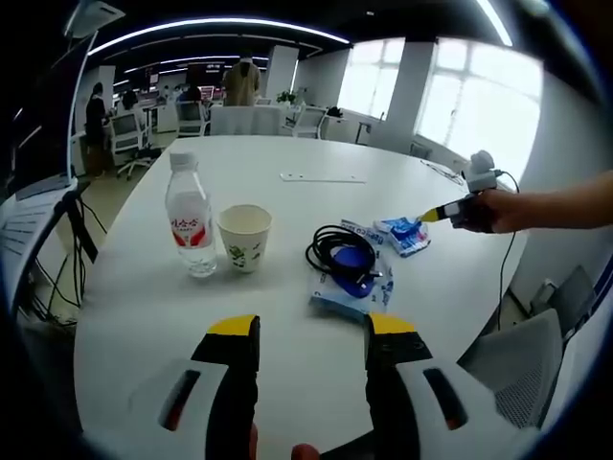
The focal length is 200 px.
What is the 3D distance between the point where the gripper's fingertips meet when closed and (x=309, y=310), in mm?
138

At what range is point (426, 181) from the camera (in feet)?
3.046

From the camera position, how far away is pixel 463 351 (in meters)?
0.208

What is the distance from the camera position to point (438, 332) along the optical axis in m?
0.240

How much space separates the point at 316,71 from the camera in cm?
462.2

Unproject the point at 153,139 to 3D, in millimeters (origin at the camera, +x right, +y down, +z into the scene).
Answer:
(-3646, -2041, 3236)

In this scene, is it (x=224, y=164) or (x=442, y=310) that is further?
(x=224, y=164)

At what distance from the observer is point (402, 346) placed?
7.6cm

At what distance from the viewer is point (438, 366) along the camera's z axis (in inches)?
2.14

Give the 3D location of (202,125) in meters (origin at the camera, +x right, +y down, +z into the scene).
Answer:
(-1.456, -1.369, 2.142)

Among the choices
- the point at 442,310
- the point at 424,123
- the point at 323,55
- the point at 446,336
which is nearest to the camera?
the point at 446,336

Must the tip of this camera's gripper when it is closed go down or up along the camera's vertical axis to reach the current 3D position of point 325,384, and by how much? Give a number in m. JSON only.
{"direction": "down", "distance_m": 0.119}

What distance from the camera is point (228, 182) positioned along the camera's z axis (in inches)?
19.43

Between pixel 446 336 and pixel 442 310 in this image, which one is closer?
pixel 446 336

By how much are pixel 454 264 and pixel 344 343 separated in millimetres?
349

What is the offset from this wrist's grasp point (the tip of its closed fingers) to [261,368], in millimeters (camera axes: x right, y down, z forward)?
(-52, 101, 51)

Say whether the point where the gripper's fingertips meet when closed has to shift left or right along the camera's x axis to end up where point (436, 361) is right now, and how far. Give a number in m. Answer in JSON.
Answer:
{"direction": "right", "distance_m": 0.053}

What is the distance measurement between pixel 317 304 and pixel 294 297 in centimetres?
3.8

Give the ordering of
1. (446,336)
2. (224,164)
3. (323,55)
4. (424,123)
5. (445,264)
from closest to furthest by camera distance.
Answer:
(446,336), (445,264), (224,164), (424,123), (323,55)

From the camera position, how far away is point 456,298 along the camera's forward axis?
30.2 cm

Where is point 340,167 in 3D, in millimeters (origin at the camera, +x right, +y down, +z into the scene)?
(109, -237, 756)

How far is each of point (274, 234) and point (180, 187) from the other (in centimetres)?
20.6

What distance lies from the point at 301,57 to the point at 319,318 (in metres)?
7.366

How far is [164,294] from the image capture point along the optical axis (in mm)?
211

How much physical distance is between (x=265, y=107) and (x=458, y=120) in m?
2.431

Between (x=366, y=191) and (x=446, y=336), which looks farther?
(x=366, y=191)

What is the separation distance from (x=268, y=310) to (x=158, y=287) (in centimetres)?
16.5
